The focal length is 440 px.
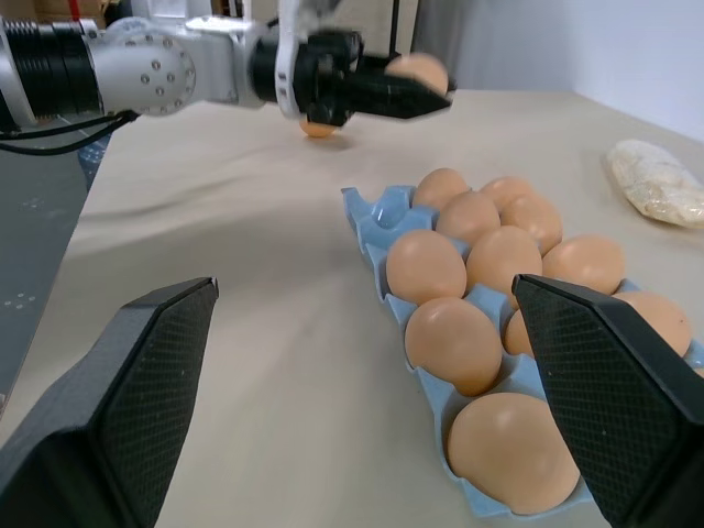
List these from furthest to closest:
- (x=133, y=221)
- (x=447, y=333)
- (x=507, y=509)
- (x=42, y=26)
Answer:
(x=133, y=221) > (x=42, y=26) > (x=447, y=333) > (x=507, y=509)

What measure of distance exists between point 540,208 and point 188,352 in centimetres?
27.2

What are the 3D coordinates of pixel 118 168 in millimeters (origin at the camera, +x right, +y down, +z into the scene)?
(-217, -89, 414)

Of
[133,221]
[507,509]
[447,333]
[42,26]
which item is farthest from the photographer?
[133,221]

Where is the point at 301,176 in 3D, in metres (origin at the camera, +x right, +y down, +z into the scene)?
(-0.042, -0.083, 0.422)

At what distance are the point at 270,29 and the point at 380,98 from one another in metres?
0.103

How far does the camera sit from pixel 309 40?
0.295 m

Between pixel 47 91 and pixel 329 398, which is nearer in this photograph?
pixel 329 398

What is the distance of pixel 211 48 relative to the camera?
29.5 cm

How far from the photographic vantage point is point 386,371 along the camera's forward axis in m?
0.227

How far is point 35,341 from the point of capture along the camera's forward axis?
0.230 m

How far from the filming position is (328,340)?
24.2cm

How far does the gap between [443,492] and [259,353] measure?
0.364ft

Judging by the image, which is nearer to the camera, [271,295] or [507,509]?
[507,509]

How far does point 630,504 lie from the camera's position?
65 mm

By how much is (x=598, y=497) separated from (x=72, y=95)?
0.324m

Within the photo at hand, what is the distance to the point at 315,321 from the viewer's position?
25.3 cm

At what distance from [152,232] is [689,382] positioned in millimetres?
328

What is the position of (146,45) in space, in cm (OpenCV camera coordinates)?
(-12.7, -13.8, 27.6)

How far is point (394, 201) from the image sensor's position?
33.3cm

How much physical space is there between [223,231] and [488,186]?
0.205m

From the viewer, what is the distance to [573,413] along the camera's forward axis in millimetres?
79

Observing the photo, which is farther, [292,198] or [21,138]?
[292,198]
